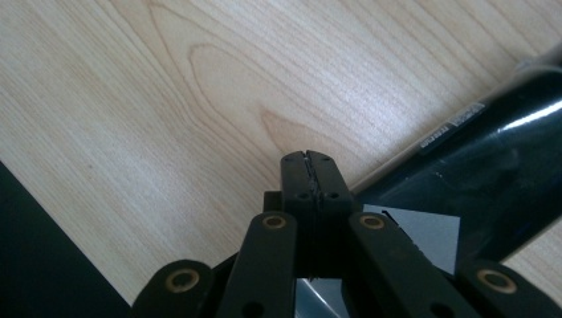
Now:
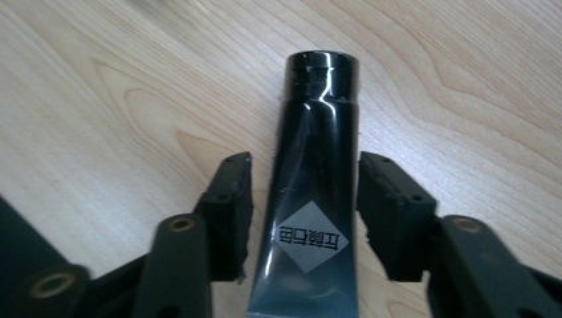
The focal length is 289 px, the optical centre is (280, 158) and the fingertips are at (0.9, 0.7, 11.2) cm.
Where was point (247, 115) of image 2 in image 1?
[366, 95]
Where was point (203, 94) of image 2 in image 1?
[303, 59]
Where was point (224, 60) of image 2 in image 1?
[339, 11]
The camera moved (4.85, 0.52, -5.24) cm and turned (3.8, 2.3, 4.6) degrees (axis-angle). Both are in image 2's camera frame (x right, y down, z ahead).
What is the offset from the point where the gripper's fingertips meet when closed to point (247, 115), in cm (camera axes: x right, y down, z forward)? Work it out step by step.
Same point in image 1: (366, 95)
Lens distortion: small
Without the rotation = (366, 95) rotated by (-3.8, -2.3, -4.6) degrees = (348, 109)
Disparity in x = 348 − 247 = 101 px
Pixels from centre = 348 − 280 = 68 px
Depth = (focal length × move right − pixels from centre × move ahead) ÷ disparity = (289 × 4.85 − 68 × (-5.24)) ÷ 101 = (1401.65 − (-356.32)) ÷ 101 = 1757.97 ÷ 101 = 17.4 cm
Right of the camera = (x − centre x) × depth ÷ focal length = (247 − 280) × 17.4 ÷ 289 = -2.0 cm
Down from the camera = (y − centre y) × depth ÷ focal length = (115 − 158) × 17.4 ÷ 289 = -2.6 cm
From the fingertips = (right, down, depth) − fingertips = (-2.0, -2.6, 17.4) − (0.9, 0.7, 11.2) = (-2.9, -3.3, 6.2) cm
Is that point where the fingertips would close? no
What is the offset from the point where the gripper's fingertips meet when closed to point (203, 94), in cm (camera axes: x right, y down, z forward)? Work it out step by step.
Same point in image 1: (303, 59)
Lens distortion: small
Without the rotation = (303, 59) rotated by (-3.8, -2.3, -4.6) degrees = (284, 79)
Disparity in x = 284 − 203 = 81 px
Pixels from centre = 284 − 280 = 4 px
Depth = (focal length × move right − pixels from centre × move ahead) ÷ disparity = (289 × 4.85 − 4 × (-5.24)) ÷ 81 = (1401.65 − (-20.96)) ÷ 81 = 1422.61 ÷ 81 = 17.6 cm
Right of the camera = (x − centre x) × depth ÷ focal length = (203 − 280) × 17.6 ÷ 289 = -4.7 cm
Down from the camera = (y − centre y) × depth ÷ focal length = (94 − 158) × 17.6 ÷ 289 = -3.9 cm
From the fingertips = (right, down, depth) − fingertips = (-4.7, -3.9, 17.6) − (0.9, 0.7, 11.2) = (-5.6, -4.6, 6.4) cm
Is that point where the fingertips would close? no
